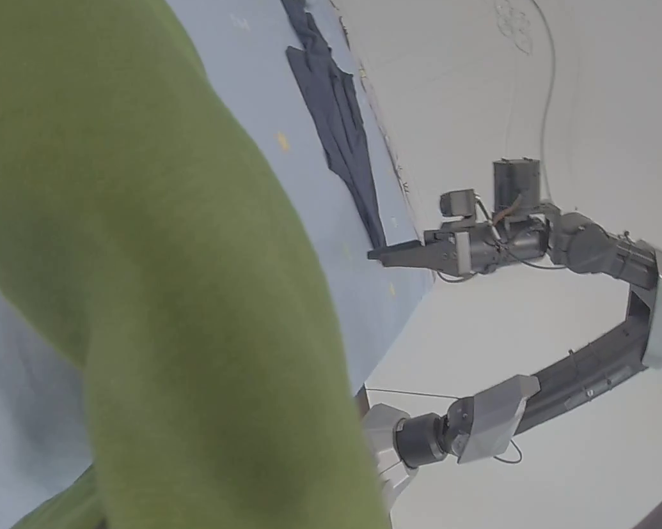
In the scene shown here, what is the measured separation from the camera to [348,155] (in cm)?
71.7

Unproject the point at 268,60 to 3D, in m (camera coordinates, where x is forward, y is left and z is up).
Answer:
(0.537, 0.099, 0.380)

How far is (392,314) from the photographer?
77.8 centimetres

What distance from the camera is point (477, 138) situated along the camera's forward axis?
1.01 meters

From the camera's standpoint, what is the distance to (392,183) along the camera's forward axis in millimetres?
1036

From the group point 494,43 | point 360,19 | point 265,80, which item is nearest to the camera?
point 265,80

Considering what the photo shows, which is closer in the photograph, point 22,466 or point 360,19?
point 22,466

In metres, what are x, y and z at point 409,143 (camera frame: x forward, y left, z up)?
(1.110, -0.284, 0.406)

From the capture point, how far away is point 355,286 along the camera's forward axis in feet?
2.10

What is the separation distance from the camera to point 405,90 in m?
1.07

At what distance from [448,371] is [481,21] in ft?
4.00

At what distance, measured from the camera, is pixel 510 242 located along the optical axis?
1.206 feet

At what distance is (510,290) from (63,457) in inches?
47.43

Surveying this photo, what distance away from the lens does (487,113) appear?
983 millimetres

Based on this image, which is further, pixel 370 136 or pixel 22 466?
pixel 370 136

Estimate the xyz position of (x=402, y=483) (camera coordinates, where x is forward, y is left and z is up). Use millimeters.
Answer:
(506, -133, -355)

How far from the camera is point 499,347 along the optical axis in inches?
44.63

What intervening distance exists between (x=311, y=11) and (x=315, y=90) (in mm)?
412

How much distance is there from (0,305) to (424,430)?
576 millimetres

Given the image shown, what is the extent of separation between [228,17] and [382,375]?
4.401ft

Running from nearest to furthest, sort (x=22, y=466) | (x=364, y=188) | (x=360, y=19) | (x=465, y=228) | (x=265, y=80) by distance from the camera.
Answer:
(x=22, y=466), (x=465, y=228), (x=265, y=80), (x=364, y=188), (x=360, y=19)

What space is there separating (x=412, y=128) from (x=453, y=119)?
5.47 inches

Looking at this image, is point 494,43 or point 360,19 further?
point 360,19
